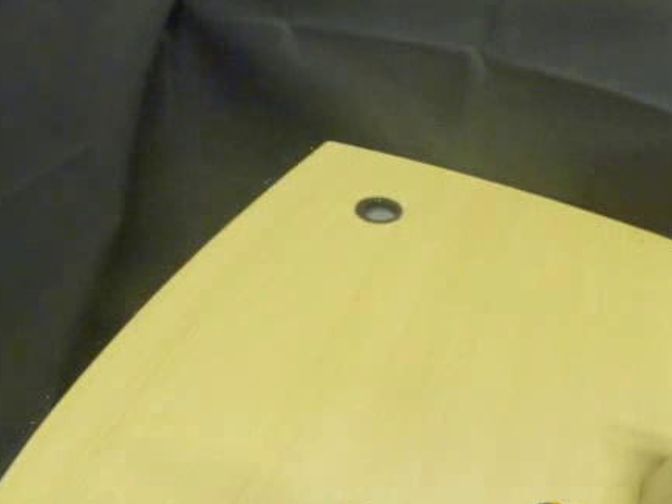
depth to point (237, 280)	0.488 m
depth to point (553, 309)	0.467 m
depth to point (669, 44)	0.469 m
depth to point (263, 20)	0.759 m
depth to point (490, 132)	0.683 m
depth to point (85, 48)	0.627 m
